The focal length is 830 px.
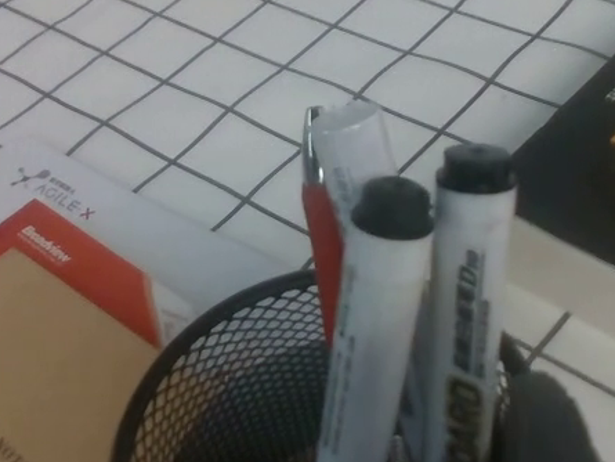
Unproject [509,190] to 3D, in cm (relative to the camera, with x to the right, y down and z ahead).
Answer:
(3.7, -0.8, 15.3)

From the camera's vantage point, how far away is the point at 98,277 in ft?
1.033

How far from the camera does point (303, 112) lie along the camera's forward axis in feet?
1.284

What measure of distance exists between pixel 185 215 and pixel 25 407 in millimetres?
114

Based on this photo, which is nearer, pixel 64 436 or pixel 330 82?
pixel 64 436

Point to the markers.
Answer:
(466, 331)

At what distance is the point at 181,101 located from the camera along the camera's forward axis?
1.347 feet

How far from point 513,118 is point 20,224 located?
0.212 metres

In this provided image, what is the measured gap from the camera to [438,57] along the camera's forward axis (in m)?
0.402

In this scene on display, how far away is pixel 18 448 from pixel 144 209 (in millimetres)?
126

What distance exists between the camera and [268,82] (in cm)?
41.1

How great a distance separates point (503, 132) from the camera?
0.361 metres

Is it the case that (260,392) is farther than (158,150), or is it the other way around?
(158,150)

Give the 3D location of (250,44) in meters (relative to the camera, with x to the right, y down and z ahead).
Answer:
(-0.029, -0.094, 0.433)

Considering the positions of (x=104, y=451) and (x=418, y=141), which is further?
(x=418, y=141)

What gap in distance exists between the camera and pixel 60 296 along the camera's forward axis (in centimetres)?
30.4

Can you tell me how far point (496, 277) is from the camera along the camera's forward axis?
0.514 ft

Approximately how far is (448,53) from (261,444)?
0.782 ft
